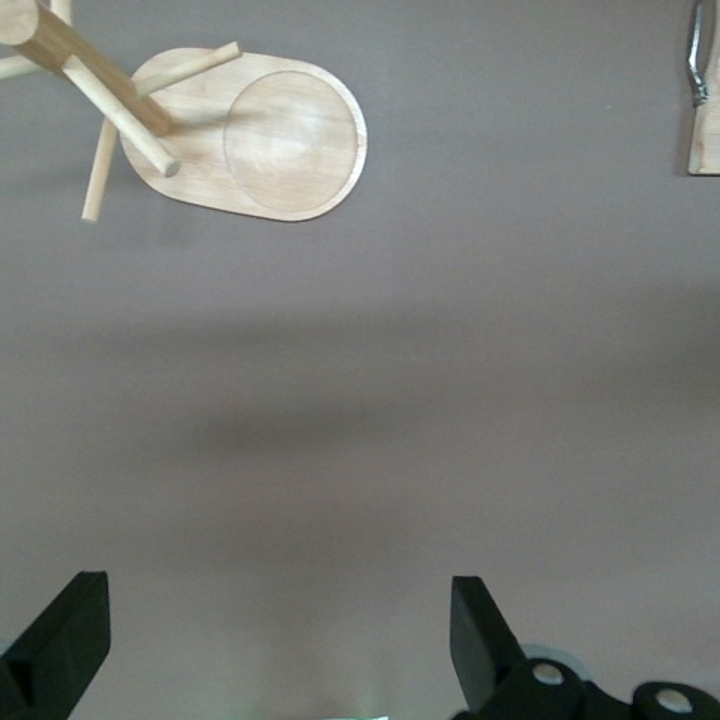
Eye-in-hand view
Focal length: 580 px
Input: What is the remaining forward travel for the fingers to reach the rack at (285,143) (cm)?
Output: 37.2 centimetres.
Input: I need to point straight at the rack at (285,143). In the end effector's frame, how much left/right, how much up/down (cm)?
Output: Left 2.0 centimetres and up 22.8 centimetres.
